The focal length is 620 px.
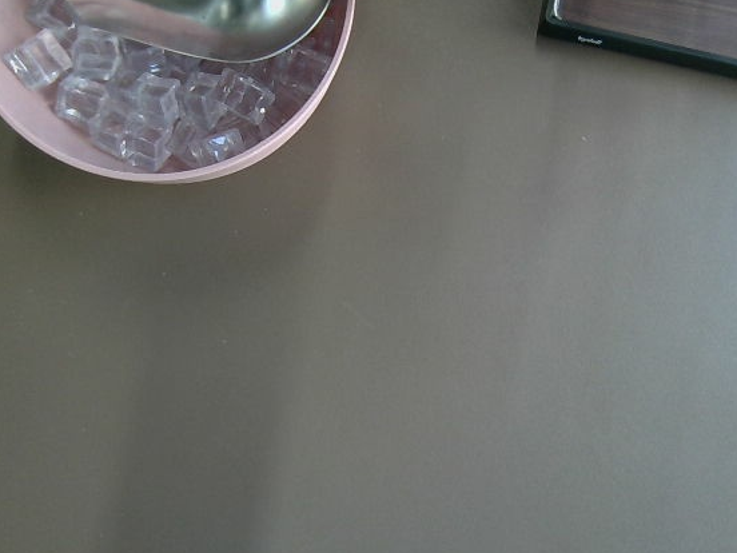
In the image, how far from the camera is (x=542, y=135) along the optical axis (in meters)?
0.402

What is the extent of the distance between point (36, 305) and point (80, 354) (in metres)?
0.042

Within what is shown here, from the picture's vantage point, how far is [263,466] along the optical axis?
0.383m

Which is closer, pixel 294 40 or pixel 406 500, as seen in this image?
pixel 294 40

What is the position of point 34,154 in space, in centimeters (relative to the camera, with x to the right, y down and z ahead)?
(-21.3, -7.8, 39.8)

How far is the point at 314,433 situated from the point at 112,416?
12.5cm

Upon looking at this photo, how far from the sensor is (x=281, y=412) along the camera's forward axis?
0.386 m

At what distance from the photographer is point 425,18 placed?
40.8cm

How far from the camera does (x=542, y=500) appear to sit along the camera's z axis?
1.254 feet

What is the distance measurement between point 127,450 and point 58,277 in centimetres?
11.7

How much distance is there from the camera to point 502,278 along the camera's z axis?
394 mm

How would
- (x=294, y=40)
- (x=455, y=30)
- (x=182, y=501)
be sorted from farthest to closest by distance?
(x=455, y=30)
(x=182, y=501)
(x=294, y=40)

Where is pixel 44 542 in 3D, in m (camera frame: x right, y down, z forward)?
(-0.197, 0.162, 0.377)

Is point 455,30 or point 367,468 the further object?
point 455,30

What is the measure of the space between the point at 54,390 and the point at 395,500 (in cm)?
22.2

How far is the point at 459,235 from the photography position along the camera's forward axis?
39.6 cm

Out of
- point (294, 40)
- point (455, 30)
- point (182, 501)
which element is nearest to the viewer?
point (294, 40)

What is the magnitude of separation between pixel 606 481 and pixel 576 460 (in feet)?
0.077

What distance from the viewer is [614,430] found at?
386 millimetres

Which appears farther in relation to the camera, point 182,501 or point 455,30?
point 455,30

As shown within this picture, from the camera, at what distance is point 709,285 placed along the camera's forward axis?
395mm

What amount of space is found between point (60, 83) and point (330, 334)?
210mm

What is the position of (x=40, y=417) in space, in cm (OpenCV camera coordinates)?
(-20.2, 8.7, 38.4)
